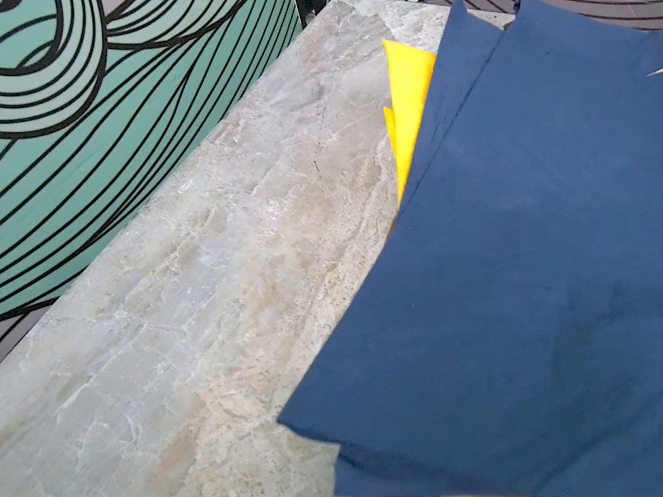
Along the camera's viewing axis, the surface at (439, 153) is 6.1 inches out.
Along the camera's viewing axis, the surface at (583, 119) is 6.5 inches out.
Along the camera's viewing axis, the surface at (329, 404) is 4.2 inches out.
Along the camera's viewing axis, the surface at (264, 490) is 6.4 inches out.
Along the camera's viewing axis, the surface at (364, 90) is 12.2 inches out.
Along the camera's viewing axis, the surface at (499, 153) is 6.1 inches out.
